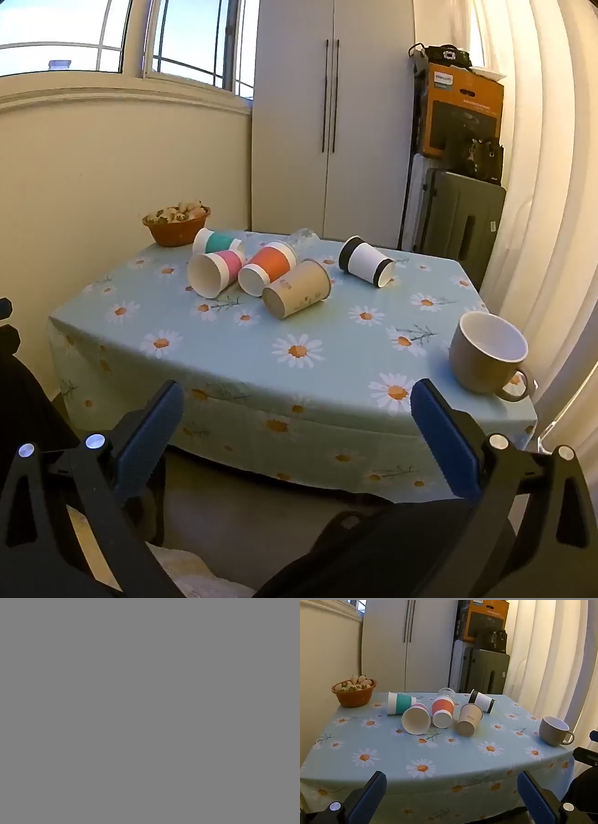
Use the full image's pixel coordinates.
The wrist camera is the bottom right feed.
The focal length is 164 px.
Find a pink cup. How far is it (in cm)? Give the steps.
Position in the image: (415, 720)
Edges: (401, 718), (430, 718)
Apparent span = 430 − 401 = 29 px
True span ≈ 7.5 cm
Distance from the camera = focal length × true span ÷ apparent span = 164 × 7.5 ÷ 29 = 42.4 cm
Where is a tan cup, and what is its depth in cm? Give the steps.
Position in the image: (469, 720)
Edges: (458, 716), (478, 723)
Apparent span = √((478 − 458)² + (723 − 716)²) = 21 px
True span ≈ 5.6 cm
Distance from the camera = focal length × true span ÷ apparent span = 164 × 5.6 ÷ 21 = 43.7 cm
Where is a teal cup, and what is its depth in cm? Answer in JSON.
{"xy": [399, 704], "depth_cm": 47.7}
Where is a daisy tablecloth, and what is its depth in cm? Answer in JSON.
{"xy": [389, 751], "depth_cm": 34.8}
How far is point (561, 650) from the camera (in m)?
0.860
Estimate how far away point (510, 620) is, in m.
1.332
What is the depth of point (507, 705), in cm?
71.6
